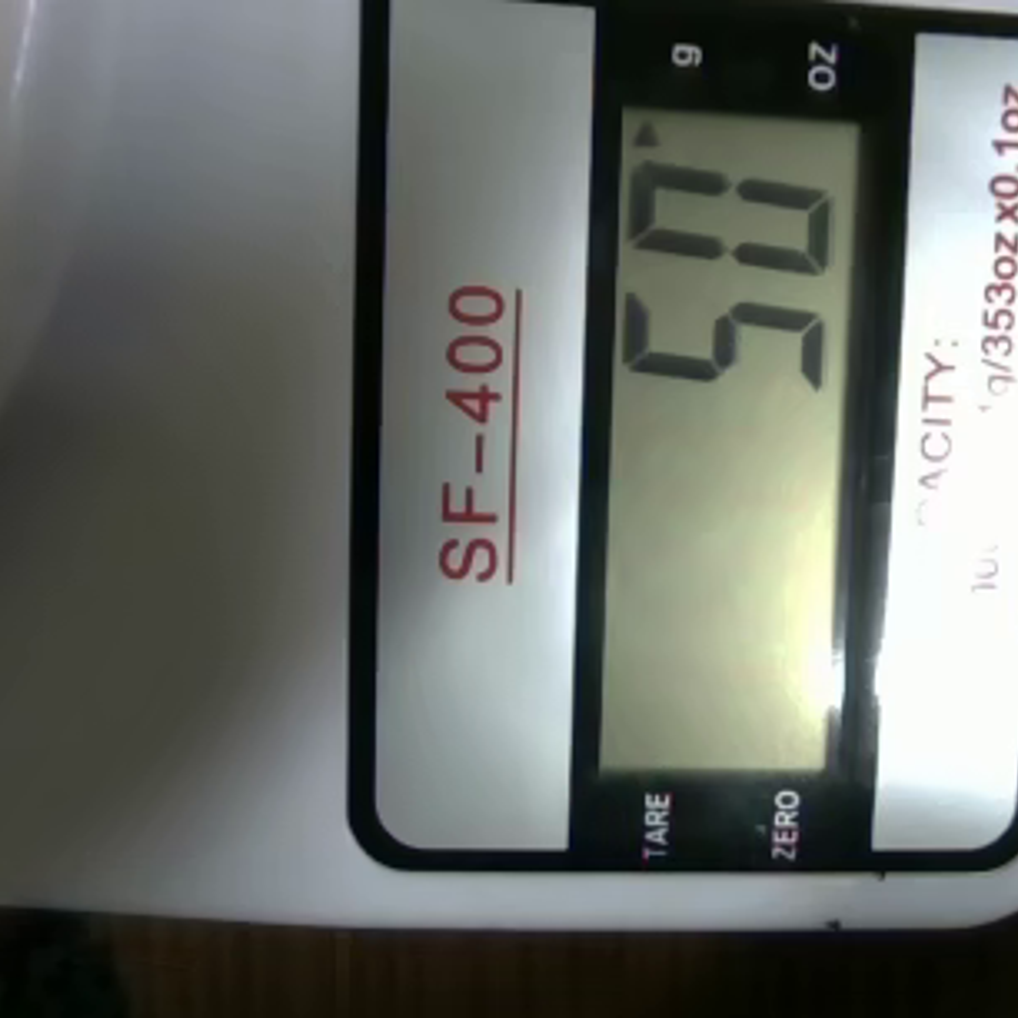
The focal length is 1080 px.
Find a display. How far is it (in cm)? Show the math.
Location: (723, 670)
Endpoints: (716, 770), (740, 119)
Apparent span = sqrt((740 - 716)^2 + (770 - 119)^2) = 651 px
Physical span ≈ 5.2 cm
Distance = focal length * physical span / apparent span = 1080 * 5.2 / 651 = 8.6 cm
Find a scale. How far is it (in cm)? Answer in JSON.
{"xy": [507, 583], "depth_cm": 8.7}
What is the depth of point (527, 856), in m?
0.09
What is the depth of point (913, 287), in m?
0.09
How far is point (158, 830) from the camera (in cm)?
8.9
